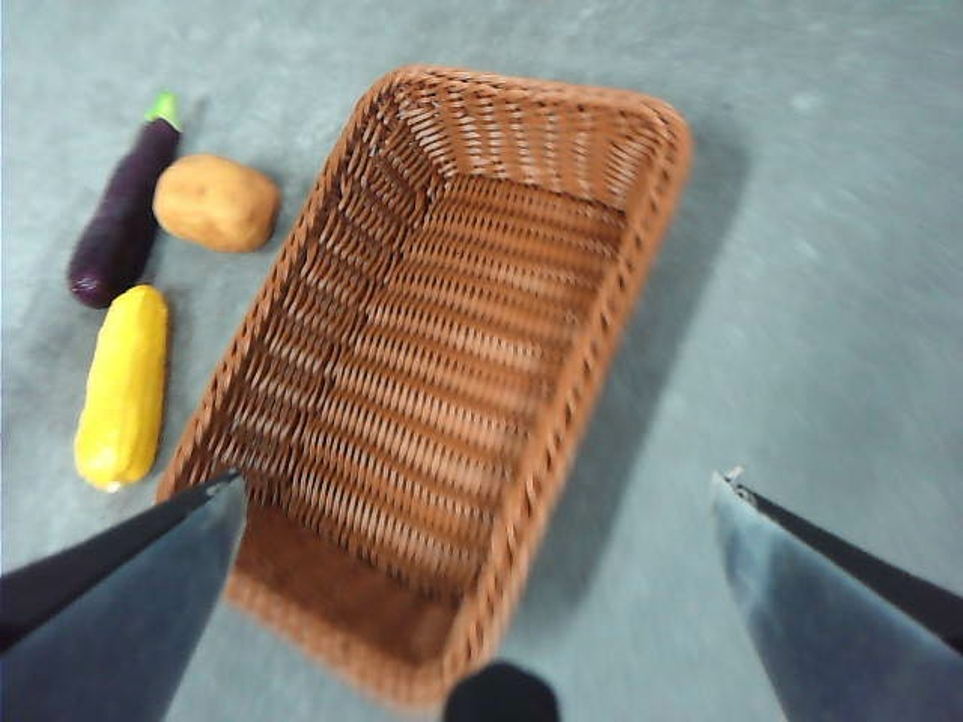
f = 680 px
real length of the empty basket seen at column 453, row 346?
0.288 metres
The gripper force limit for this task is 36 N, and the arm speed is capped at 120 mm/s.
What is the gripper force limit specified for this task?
36 N.
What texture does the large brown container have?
A woven, wicker-like texture.
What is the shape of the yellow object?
It is elongated and roughly cylindrical, with rounded ends.
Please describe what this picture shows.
An empty brown woven basket rests on a grey-blue surface beside a dark purple eggplant, a potato-like item and a long yellow item, with gripper fingers visible at the lower edges.
